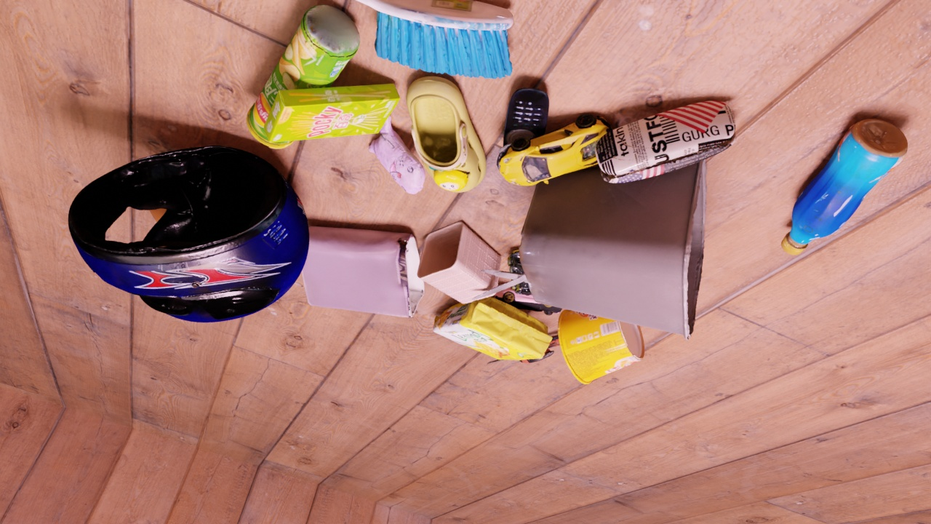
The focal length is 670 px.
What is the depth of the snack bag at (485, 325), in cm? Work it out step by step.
Edges: (442, 312), (546, 354)
Real size across the view: about 20.9 cm
Size in the image = sqrt((546 - 442)^2 + (354 - 312)^2) = 112 px
Depth = focal length * real size / size in the image = 670 * 20.9 / 112 = 125.0 cm
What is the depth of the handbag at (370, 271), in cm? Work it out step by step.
Edges: (303, 284), (424, 284)
Real size across the view: about 21.0 cm
Size in the image = 424 - 303 = 121 px
Depth = focal length * real size / size in the image = 670 * 21.0 / 121 = 116.3 cm
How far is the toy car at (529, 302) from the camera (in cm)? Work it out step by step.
Edges: (508, 289), (559, 312)
Real size across the view: about 10.0 cm
Size in the image = sqrt((559 - 508)^2 + (312 - 289)^2) = 56 px
Depth = focal length * real size / size in the image = 670 * 10.0 / 56 = 119.6 cm
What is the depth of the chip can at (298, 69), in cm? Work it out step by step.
Edges: (345, 12), (254, 137)
Real size across the view: about 19.5 cm
Size in the image = sqrt((345 - 254)^2 + (137 - 12)^2) = 155 px
Depth = focal length * real size / size in the image = 670 * 19.5 / 155 = 84.3 cm
